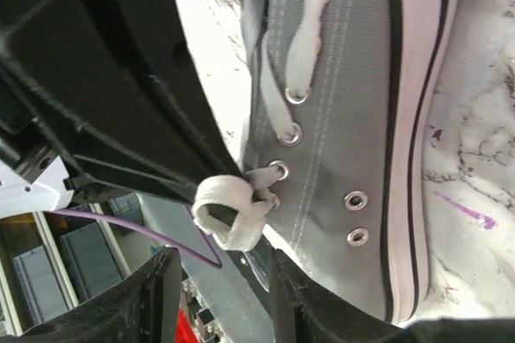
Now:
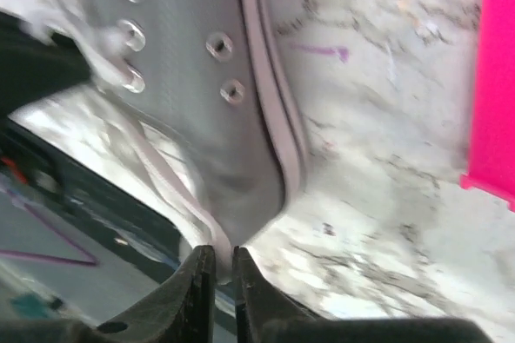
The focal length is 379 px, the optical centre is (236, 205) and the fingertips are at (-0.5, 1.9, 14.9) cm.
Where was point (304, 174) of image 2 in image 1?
[417, 301]
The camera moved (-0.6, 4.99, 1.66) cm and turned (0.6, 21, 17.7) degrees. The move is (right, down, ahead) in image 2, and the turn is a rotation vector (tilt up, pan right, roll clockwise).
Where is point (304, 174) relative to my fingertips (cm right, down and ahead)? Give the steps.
Same point in image 1: (417, 301)
Lens distortion: small
Without the rotation = (417, 301) rotated by (-0.6, -21, -17.7) degrees = (286, 261)
Disparity in y = 261 − 174 = 87 px
Pixels from centre = 261 − 205 = 56 px
Depth = (focal length × move down − pixels from centre × move ahead) / disparity = (379 × 4.99 − 56 × 1.66) / 87 = (1891.21 − 92.96) / 87 = 1798.25 / 87 = 20.7 cm
Right of the camera = (x − centre x) × depth / focal length = (304 − 236) × 20.7 / 379 = 3.7 cm
Down from the camera = (y − centre y) × depth / focal length = (174 − 205) × 20.7 / 379 = -1.7 cm
From the fingertips = (right, down, depth) − fingertips = (3.7, -1.7, 20.7) − (-0.5, 1.9, 14.9) = (4.2, -3.6, 5.8) cm
Between the fingers? no
